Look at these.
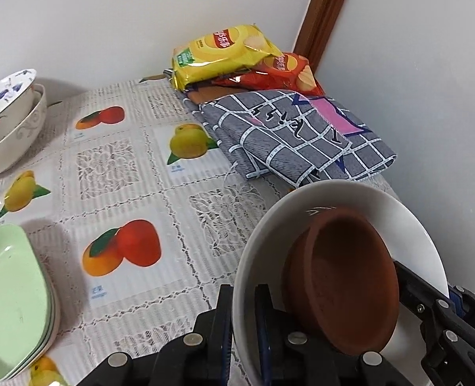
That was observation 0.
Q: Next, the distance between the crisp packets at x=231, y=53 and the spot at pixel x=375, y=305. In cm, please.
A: 39.4 cm
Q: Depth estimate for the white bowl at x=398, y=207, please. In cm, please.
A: 11.7 cm
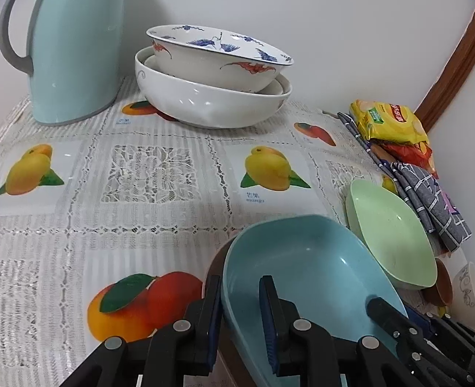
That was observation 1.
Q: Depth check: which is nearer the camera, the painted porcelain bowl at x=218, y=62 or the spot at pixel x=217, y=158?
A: The painted porcelain bowl at x=218, y=62
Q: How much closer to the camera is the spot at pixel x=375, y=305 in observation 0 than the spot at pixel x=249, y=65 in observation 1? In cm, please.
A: 8.6 cm
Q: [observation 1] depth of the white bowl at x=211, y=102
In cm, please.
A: 19.7 cm
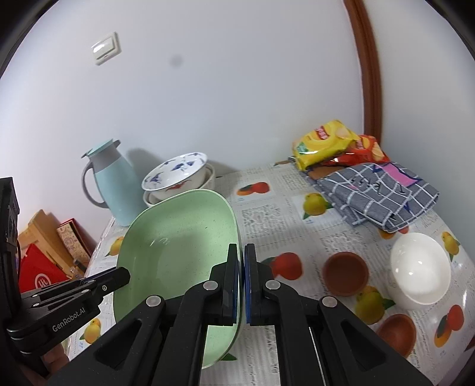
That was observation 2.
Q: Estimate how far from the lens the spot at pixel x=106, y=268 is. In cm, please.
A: 33.2 cm
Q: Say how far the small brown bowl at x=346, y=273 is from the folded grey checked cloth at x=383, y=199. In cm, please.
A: 18.5 cm
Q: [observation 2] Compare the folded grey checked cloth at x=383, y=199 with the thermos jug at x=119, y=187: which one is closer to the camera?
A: The folded grey checked cloth
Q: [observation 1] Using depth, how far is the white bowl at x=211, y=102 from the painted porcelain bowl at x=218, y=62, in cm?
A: 4.0 cm
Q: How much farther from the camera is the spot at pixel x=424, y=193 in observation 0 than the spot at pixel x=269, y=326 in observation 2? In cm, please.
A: 20.7 cm
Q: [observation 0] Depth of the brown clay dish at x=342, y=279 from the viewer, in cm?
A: 11.3 cm
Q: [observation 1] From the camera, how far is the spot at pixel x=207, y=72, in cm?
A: 19.4 cm
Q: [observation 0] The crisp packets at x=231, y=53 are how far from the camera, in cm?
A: 35.8 cm
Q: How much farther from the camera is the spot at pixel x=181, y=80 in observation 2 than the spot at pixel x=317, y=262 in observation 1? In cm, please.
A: 23.5 cm
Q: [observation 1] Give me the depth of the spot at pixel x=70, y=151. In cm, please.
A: 17.6 cm
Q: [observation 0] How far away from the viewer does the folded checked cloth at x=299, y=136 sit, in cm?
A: 33.4 cm
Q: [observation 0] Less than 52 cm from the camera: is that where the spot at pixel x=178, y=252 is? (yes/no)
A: Yes
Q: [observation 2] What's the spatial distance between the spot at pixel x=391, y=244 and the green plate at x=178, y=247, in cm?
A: 34.0 cm
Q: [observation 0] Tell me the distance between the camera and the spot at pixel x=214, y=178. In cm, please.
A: 29.8 cm
